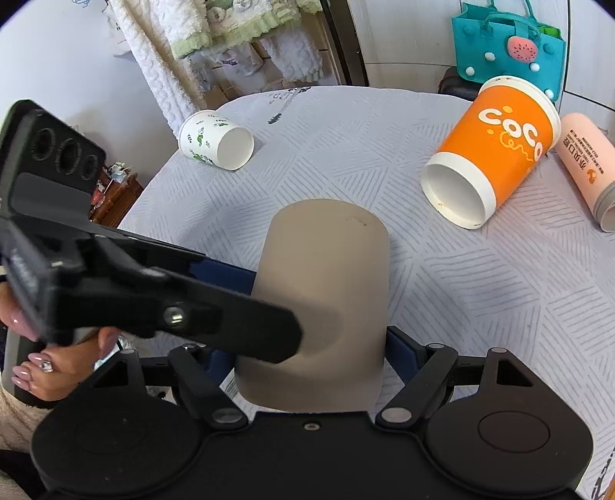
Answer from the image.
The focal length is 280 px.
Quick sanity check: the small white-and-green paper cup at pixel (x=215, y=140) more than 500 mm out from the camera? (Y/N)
N
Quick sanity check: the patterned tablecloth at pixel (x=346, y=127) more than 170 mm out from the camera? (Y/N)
Y
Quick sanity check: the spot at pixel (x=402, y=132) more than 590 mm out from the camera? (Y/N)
N
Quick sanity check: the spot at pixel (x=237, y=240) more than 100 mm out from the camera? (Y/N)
Y
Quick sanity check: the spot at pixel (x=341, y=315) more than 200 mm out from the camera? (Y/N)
N
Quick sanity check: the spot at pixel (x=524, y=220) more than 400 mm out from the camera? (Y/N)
N
